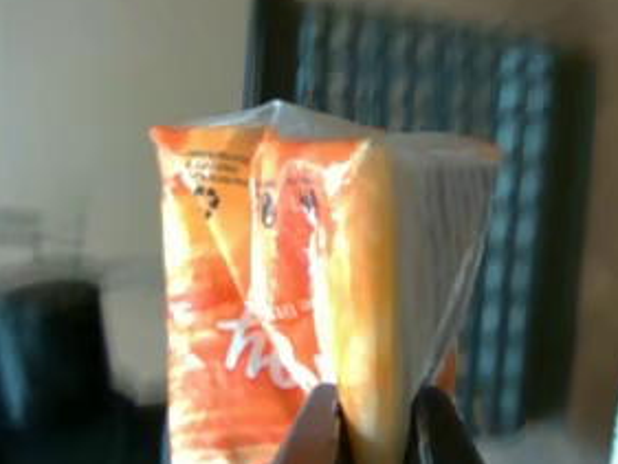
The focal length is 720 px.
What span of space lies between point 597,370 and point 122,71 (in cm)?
76.9

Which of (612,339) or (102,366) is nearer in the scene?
(102,366)

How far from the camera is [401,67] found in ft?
1.790

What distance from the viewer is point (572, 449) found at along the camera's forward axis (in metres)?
0.546

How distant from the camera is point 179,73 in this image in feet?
3.345

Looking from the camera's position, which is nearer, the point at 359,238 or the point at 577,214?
the point at 359,238

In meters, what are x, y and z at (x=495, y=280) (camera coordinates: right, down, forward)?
(0.152, 0.038, 0.569)

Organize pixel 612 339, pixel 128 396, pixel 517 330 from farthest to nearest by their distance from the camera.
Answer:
pixel 517 330
pixel 612 339
pixel 128 396

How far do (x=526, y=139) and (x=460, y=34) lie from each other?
0.332 feet

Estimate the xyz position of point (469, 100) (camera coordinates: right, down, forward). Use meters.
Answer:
(0.128, -0.104, 0.548)

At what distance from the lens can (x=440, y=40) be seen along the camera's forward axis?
556 millimetres

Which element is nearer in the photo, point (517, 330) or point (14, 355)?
point (14, 355)

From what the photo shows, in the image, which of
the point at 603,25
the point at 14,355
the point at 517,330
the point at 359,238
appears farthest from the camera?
the point at 517,330

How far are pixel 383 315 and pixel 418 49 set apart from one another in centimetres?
49.2

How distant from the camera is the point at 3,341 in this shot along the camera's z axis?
0.360 metres

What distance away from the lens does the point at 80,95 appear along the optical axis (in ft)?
3.375

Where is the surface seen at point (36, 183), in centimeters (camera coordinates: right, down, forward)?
(-38.4, -7.2, 105.2)

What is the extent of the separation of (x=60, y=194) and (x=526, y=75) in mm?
725

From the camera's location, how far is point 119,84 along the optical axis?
1.024 meters

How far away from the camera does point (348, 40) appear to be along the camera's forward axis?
21.54 inches

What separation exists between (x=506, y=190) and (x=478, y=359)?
140mm

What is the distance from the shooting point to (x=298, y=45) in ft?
1.803

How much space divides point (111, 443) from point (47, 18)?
2.609 feet
